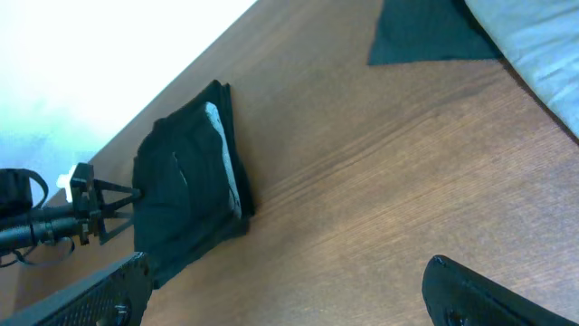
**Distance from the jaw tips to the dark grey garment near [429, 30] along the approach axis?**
12.8 inches

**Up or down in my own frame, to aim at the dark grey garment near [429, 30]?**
up

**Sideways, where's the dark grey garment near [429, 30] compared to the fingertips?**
right: 6.9 inches

